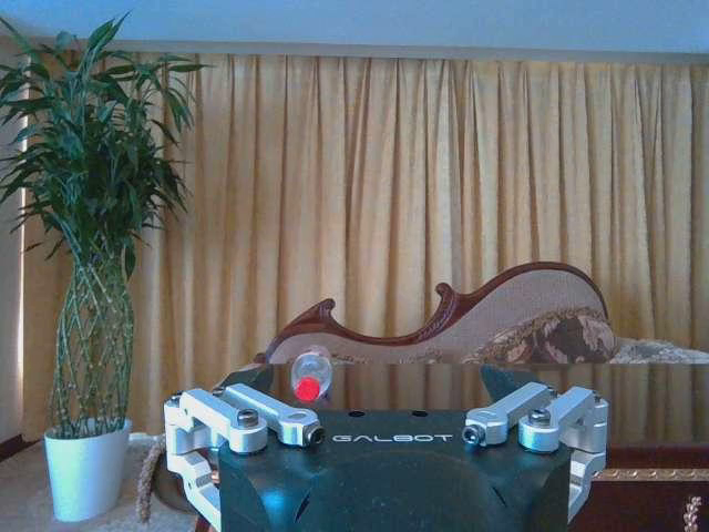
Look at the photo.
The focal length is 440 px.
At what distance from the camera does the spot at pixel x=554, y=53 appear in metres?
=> approximately 2.64m
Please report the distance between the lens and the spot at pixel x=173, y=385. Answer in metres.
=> approximately 2.47m
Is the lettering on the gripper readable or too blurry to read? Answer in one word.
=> Readable
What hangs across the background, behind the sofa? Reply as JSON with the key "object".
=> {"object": "curtains"}
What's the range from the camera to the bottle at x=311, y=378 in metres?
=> approximately 0.60m
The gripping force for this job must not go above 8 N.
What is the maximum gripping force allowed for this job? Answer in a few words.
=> 8 N at most
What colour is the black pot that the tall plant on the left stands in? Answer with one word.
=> White
